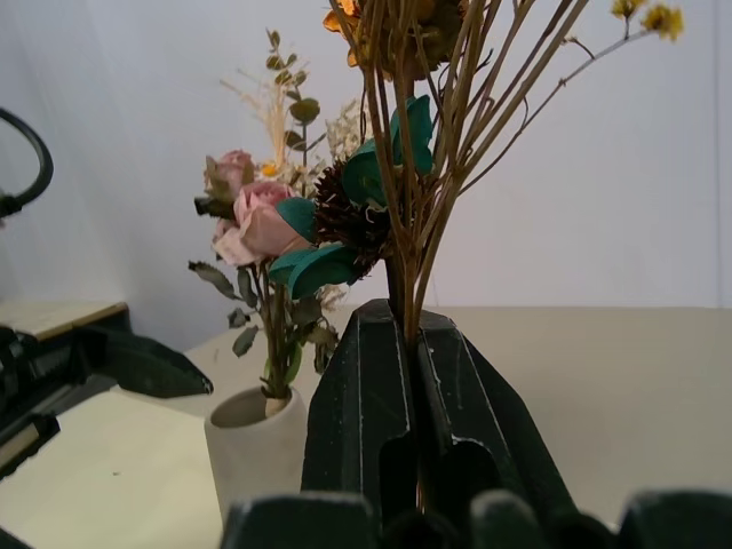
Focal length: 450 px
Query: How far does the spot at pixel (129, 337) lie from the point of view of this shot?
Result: 20.5 centimeters
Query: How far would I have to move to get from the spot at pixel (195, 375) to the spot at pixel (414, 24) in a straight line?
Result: 15.9 centimeters
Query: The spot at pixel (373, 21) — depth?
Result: 8.3 centimeters
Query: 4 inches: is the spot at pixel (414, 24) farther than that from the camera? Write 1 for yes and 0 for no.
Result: 0
